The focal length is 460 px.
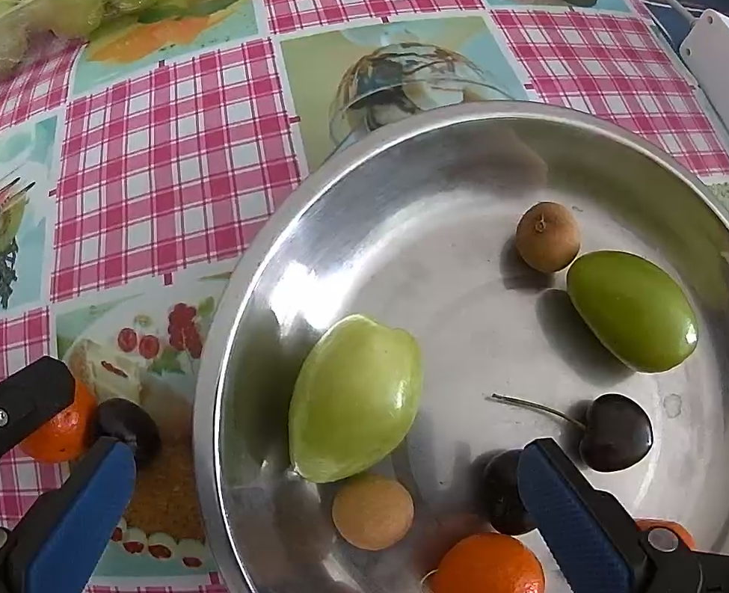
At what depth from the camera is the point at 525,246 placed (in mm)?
165

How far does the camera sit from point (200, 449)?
0.125 m

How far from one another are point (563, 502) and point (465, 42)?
0.222 m

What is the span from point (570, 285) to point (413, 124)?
8.2cm

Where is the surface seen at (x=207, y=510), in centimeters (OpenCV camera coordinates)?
(-4.5, 6.3, 11.9)

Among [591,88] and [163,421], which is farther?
[591,88]

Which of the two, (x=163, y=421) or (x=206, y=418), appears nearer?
(x=206, y=418)

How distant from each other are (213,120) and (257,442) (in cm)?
15.0

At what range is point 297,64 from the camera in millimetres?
209

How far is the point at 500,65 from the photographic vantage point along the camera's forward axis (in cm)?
21.1

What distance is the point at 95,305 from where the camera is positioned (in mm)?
172

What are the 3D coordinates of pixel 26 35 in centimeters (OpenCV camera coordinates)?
(-20.9, -17.1, 19.7)

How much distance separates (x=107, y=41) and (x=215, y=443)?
0.838ft

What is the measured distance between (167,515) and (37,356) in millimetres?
93

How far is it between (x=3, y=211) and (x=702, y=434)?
1.179 feet

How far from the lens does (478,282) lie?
174 mm

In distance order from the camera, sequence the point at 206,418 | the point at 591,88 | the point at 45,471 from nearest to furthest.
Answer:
1. the point at 206,418
2. the point at 45,471
3. the point at 591,88

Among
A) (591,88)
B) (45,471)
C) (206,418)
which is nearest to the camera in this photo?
(206,418)

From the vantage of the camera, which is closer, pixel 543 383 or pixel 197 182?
pixel 543 383

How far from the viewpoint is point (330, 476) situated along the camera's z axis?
0.435 feet

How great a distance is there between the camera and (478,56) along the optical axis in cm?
21.2

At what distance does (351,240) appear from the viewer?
0.166 meters

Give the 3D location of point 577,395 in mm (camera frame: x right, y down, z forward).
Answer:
(83, 37, 161)
